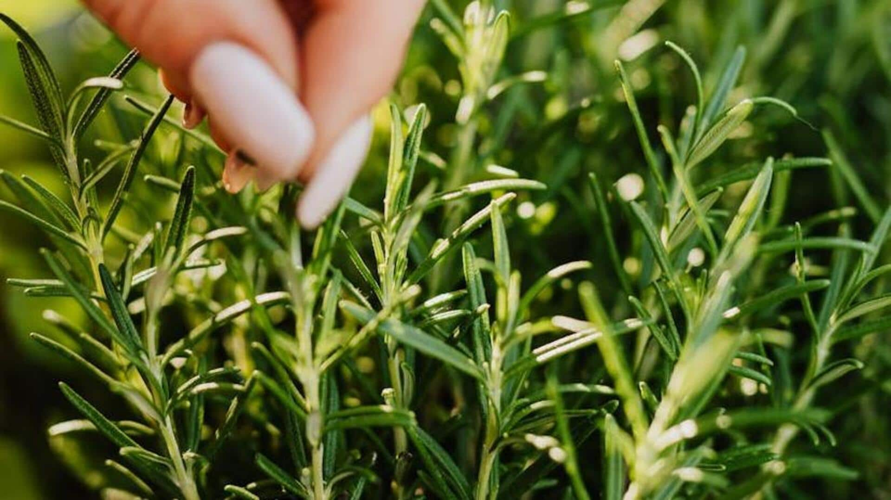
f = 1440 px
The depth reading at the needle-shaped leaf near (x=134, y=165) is 20.6 centimetres.
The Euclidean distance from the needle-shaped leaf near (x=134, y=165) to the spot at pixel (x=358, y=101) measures 3.4 centimetres.
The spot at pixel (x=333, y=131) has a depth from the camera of 19.6 centimetres.
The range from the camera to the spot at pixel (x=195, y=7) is 18.9 centimetres.
